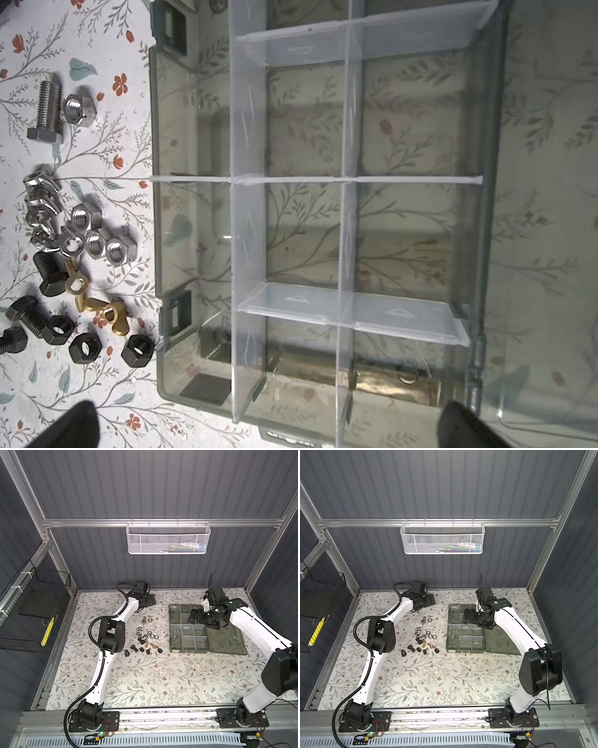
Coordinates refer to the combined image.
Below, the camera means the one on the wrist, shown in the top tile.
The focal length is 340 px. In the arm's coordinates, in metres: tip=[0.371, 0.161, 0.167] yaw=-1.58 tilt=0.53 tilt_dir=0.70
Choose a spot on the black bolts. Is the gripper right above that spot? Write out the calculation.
Black bolts: at (31, 319)
Where the gripper would land: (331, 309)
Gap right in the image ≈ -0.301 m
Gap up in the image ≈ -0.054 m
Image right, in the arm's axes = (cos(yaw), sin(yaw)) = (cos(-1.58), sin(-1.58)) = (-0.009, -1.000)
Image up, in the arm's axes = (-sin(yaw), cos(yaw)) = (1.000, -0.009)
Move = gap right × image right + gap up × image up = -0.301 × (-0.009, -1.000) + (-0.054) × (1.000, -0.009) = (-0.051, 0.301) m
Target = tip + move = (0.371, 0.161) + (-0.051, 0.301) = (0.320, 0.462) m
Length of the move = √((-0.051)² + 0.301²) = 0.305 m
Lined up (within 0.02 m)? 0.305 ≥ 0.02, so no
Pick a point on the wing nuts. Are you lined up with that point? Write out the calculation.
Wing nuts: at (100, 307)
Where the gripper would land: (331, 309)
Gap right in the image ≈ -0.214 m
Gap up in the image ≈ -0.034 m
Image right, in the arm's axes = (cos(yaw), sin(yaw)) = (cos(-1.58), sin(-1.58)) = (-0.009, -1.000)
Image up, in the arm's axes = (-sin(yaw), cos(yaw)) = (1.000, -0.009)
Move = gap right × image right + gap up × image up = -0.214 × (-0.009, -1.000) + (-0.034) × (1.000, -0.009) = (-0.032, 0.214) m
Target = tip + move = (0.371, 0.161) + (-0.032, 0.214) = (0.339, 0.375) m
Length of the move = √((-0.032)² + 0.214²) = 0.216 m
Lined up (within 0.02 m)? 0.216 ≥ 0.02, so no
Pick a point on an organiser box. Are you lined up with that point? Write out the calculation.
Organiser box: at (192, 223)
Where the gripper would land: (331, 309)
Gap right in the image ≈ -0.122 m
Gap up in the image ≈ 0.038 m
Image right, in the arm's axes = (cos(yaw), sin(yaw)) = (cos(-1.58), sin(-1.58)) = (-0.009, -1.000)
Image up, in the arm's axes = (-sin(yaw), cos(yaw)) = (1.000, -0.009)
Move = gap right × image right + gap up × image up = -0.122 × (-0.009, -1.000) + 0.038 × (1.000, -0.009) = (0.039, 0.122) m
Target = tip + move = (0.371, 0.161) + (0.039, 0.122) = (0.410, 0.283) m
Length of the move = √(0.039² + 0.122²) = 0.128 m
Lined up (within 0.02 m)? 0.128 ≥ 0.02, so no
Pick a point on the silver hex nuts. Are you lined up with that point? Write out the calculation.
Silver hex nuts: at (95, 238)
Where the gripper would land: (331, 309)
Gap right in the image ≈ -0.221 m
Gap up in the image ≈ 0.023 m
Image right, in the arm's axes = (cos(yaw), sin(yaw)) = (cos(-1.58), sin(-1.58)) = (-0.009, -1.000)
Image up, in the arm's axes = (-sin(yaw), cos(yaw)) = (1.000, -0.009)
Move = gap right × image right + gap up × image up = -0.221 × (-0.009, -1.000) + 0.023 × (1.000, -0.009) = (0.025, 0.221) m
Target = tip + move = (0.371, 0.161) + (0.025, 0.221) = (0.396, 0.382) m
Length of the move = √(0.025² + 0.221²) = 0.222 m
Lined up (within 0.02 m)? 0.222 ≥ 0.02, so no
